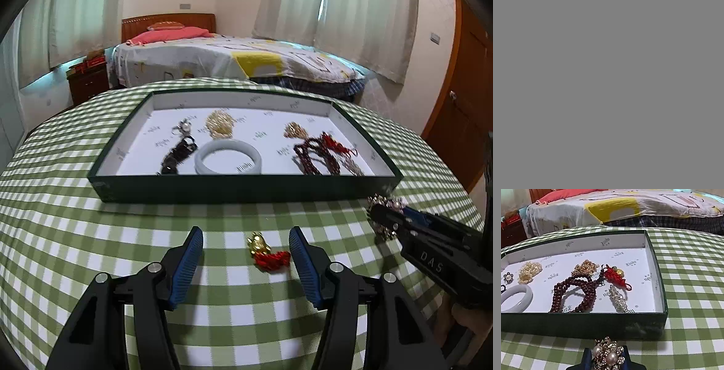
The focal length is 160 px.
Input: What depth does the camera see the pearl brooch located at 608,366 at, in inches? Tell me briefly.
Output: Roughly 3.9 inches from the viewpoint.
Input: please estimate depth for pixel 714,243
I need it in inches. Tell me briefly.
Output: 12.9 inches or so.
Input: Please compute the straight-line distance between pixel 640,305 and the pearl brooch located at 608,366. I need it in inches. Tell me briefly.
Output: 3.4 inches
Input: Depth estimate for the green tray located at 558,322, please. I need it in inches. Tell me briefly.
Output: Maybe 5.2 inches.
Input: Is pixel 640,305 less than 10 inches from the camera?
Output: yes
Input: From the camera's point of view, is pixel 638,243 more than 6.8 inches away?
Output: yes
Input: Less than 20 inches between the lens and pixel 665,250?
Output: yes
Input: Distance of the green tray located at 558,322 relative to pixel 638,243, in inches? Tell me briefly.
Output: I'd say 8.7 inches.
